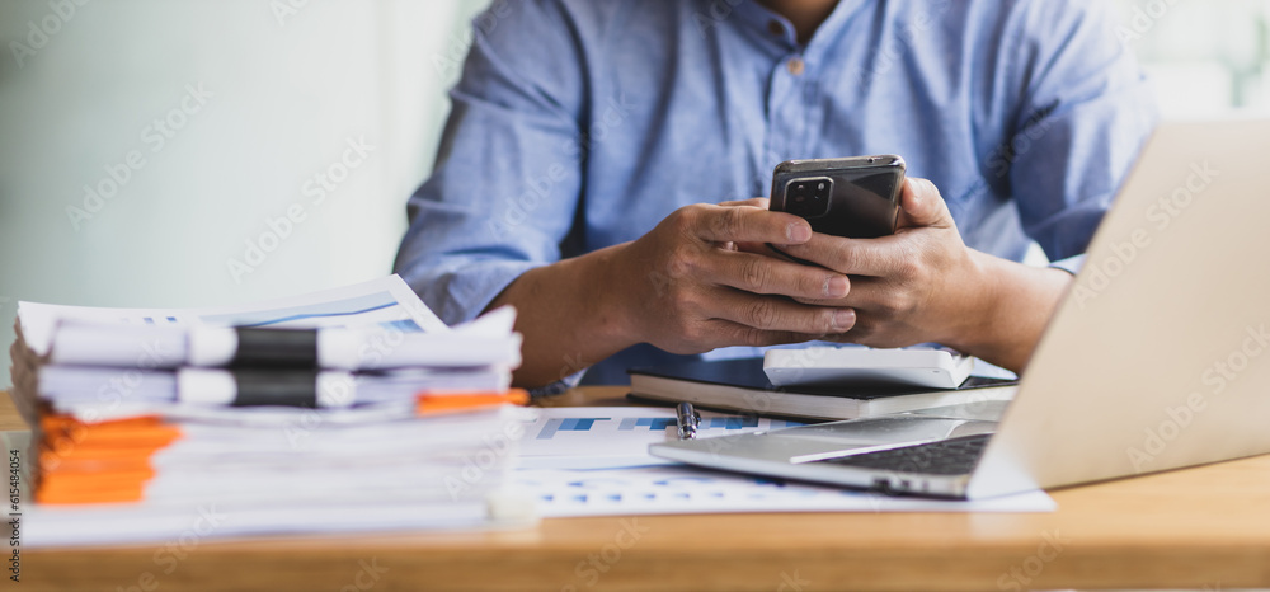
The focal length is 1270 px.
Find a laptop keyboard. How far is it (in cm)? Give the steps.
Pixel: (923, 457)
Endpoints: (819, 461), (982, 452)
Span in pixels = √((982 − 819)² + (461 − 452)²) = 163 px
Physical span ≈ 8.0 cm
Distance = focal length × physical span ÷ span in pixels = 1270 × 8.0 ÷ 163 = 62.3 cm
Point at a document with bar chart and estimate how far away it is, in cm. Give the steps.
Pixel: (663, 487)
Endpoints: (522, 452), (1052, 510)
Span in pixels = √((1052 − 522)² + (510 − 452)²) = 533 px
Physical span ≈ 26.6 cm
Distance = focal length × physical span ÷ span in pixels = 1270 × 26.6 ÷ 533 = 63.4 cm
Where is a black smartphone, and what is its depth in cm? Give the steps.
Pixel: (842, 193)
Endpoints: (772, 189), (898, 197)
Span in pixels = √((898 − 772)² + (197 − 189)²) = 126 px
Physical span ≈ 7.8 cm
Distance = focal length × physical span ÷ span in pixels = 1270 × 7.8 ÷ 126 = 78.6 cm
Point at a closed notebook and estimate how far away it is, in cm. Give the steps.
Pixel: (798, 400)
Endpoints: (634, 385), (1011, 396)
Span in pixels = √((1011 − 634)² + (396 − 385)²) = 377 px
Physical span ≈ 25.0 cm
Distance = focal length × physical span ÷ span in pixels = 1270 × 25.0 ÷ 377 = 84.2 cm
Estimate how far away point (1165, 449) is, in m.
0.65
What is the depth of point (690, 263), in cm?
87.0
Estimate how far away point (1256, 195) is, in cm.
59.4
